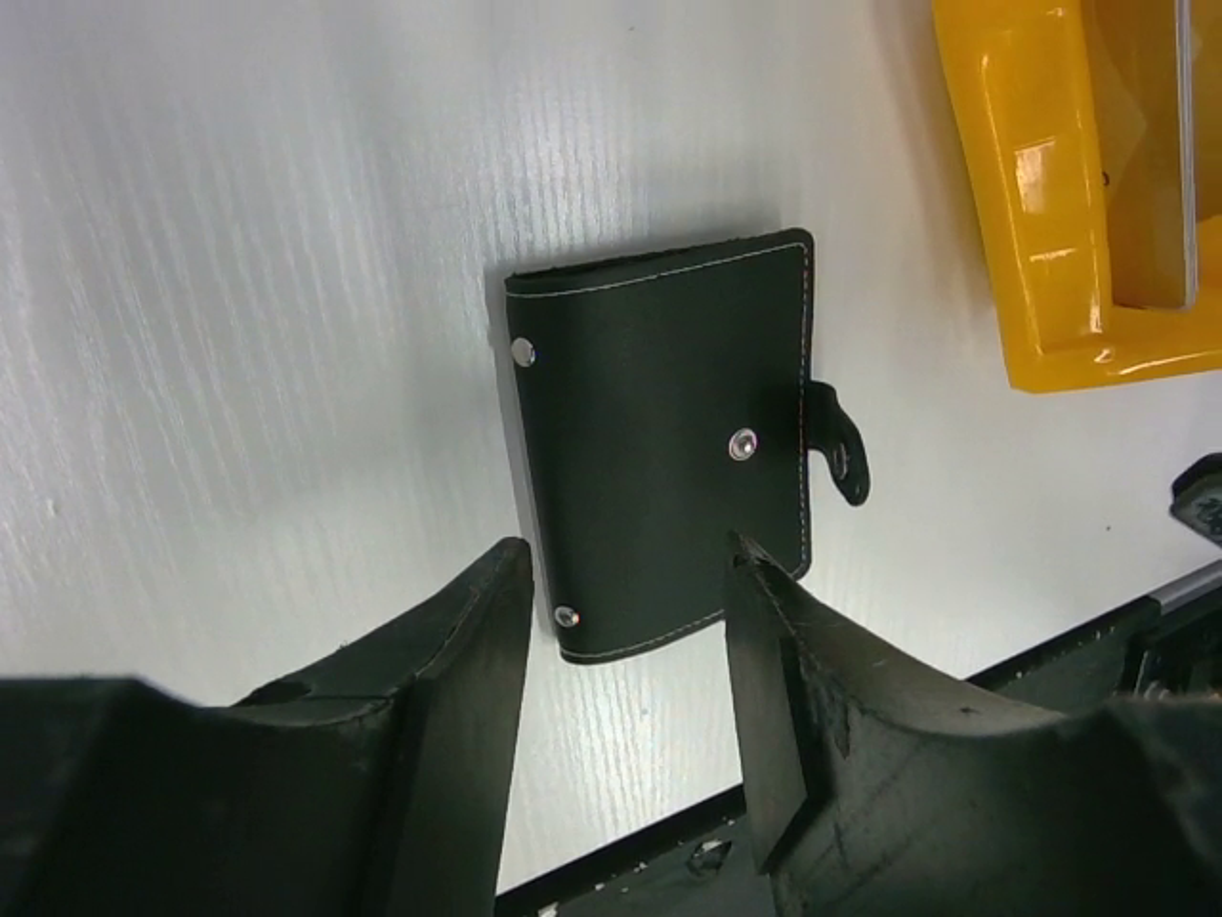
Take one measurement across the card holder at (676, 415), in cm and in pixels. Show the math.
True span ≈ 8.5 cm
Edge pixels: (531, 473), (851, 420)
Span in the image = sqrt((851 - 531)^2 + (473 - 420)^2) = 324 px
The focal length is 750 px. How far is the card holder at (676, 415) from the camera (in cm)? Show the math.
Distance from the camera = focal length * true span / span in the image = 750 * 8.5 / 324 = 19.7 cm
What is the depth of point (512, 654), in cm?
12.3
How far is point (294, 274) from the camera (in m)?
0.150
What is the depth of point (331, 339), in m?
0.157
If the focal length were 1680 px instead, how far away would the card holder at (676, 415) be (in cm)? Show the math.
Distance from the camera = focal length * true span / span in the image = 1680 * 8.5 / 324 = 44.1 cm
